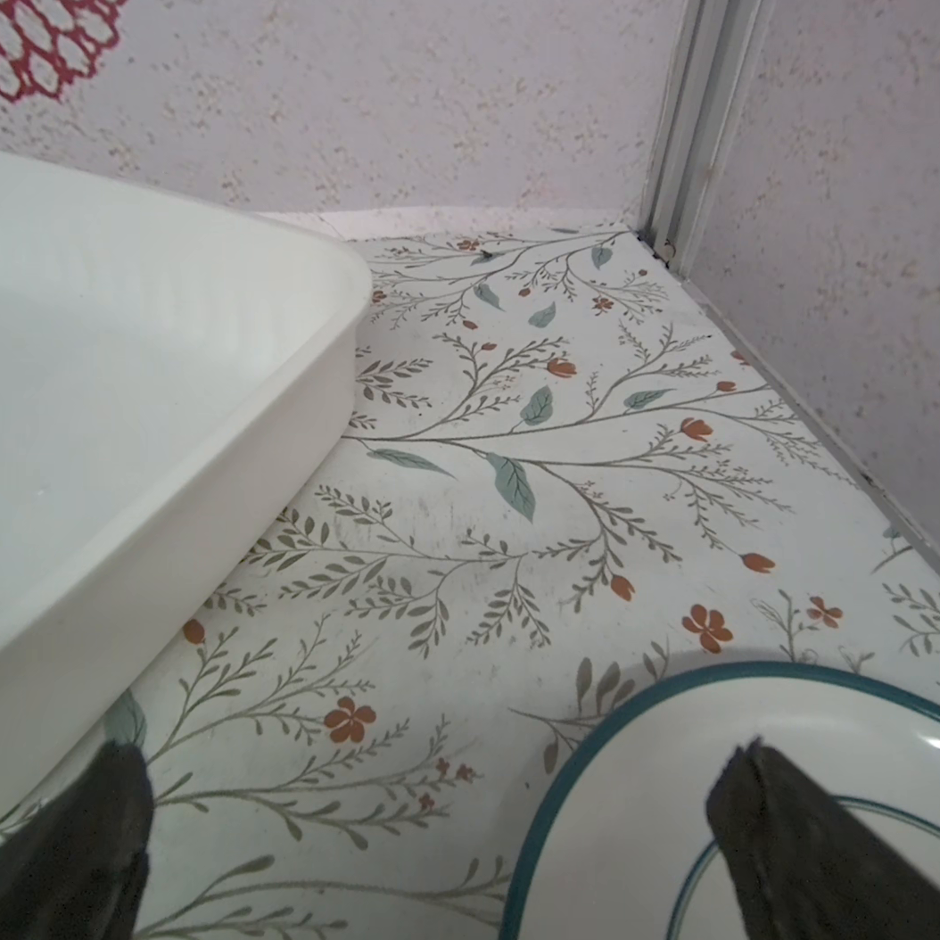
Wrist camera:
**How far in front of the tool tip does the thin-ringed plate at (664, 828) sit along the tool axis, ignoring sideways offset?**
The thin-ringed plate at (664, 828): 4.3 centimetres.

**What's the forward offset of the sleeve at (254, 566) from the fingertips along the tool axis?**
I can't answer that: there isn't a sleeve in the photo.

